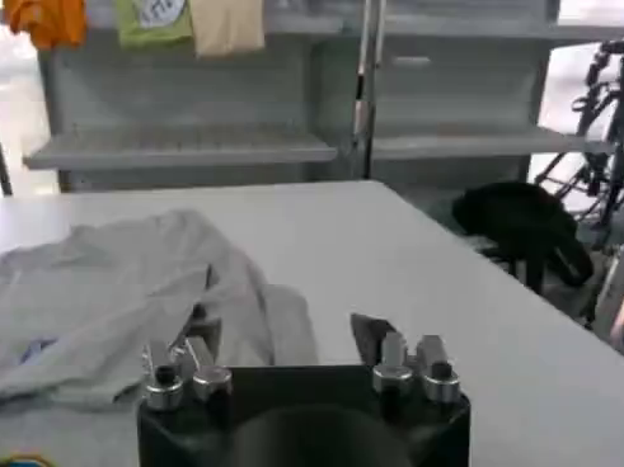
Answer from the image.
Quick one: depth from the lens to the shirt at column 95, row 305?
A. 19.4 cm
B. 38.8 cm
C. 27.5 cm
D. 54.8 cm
B
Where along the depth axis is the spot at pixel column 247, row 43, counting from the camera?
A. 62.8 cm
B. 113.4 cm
B
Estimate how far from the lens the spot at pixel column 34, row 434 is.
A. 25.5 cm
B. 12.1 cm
A
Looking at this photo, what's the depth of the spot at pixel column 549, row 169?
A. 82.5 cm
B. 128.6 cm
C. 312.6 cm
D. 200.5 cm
D
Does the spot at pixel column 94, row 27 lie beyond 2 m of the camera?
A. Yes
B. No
B
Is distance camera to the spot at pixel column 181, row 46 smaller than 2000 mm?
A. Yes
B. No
A
